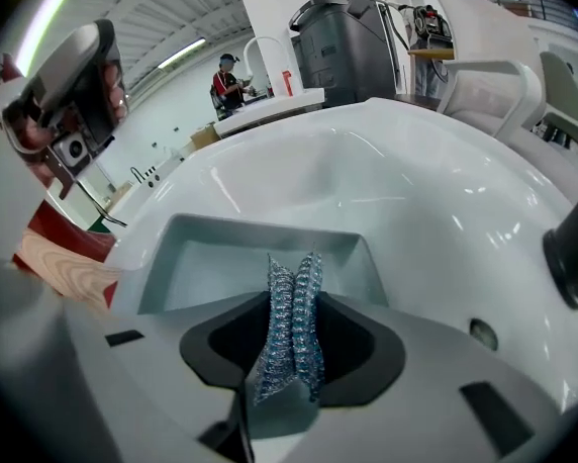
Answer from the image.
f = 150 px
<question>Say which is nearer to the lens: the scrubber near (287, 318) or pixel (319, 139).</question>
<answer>The scrubber near (287, 318) is closer.</answer>
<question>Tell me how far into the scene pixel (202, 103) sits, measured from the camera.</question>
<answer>About 312.5 cm.</answer>
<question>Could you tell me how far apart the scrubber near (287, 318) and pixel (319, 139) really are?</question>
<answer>About 21.7 cm, straight-line.</answer>
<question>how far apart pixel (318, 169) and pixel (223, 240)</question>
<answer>I get 16.2 cm.</answer>
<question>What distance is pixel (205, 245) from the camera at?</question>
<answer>14.1 cm, roughly.</answer>
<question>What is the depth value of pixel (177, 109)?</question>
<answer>It's about 305.0 cm away.</answer>
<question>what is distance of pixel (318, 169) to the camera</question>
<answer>Roughly 21.2 cm.</answer>
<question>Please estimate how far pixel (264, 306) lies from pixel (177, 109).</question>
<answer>The distance is about 560.7 cm.</answer>
